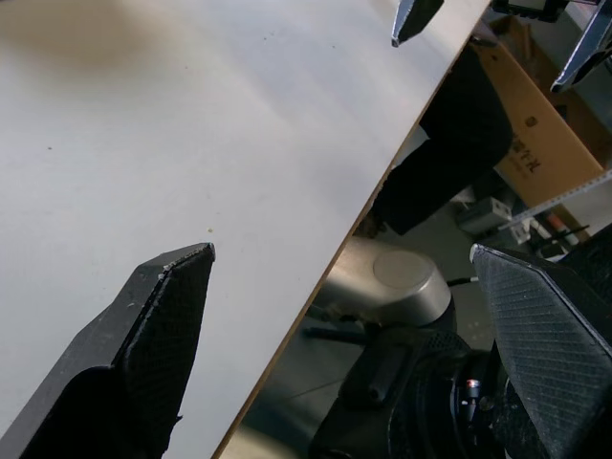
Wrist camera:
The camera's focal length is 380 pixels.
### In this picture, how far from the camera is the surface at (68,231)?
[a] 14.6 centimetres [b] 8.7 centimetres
[a] 14.6 centimetres

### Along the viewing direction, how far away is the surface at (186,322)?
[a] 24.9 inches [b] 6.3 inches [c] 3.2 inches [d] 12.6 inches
[c] 3.2 inches

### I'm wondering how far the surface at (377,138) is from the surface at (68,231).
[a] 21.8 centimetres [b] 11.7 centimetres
[a] 21.8 centimetres

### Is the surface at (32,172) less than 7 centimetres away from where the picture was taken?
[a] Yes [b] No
[b] No

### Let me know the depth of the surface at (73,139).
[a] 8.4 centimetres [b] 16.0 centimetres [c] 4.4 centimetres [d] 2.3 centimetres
[b] 16.0 centimetres

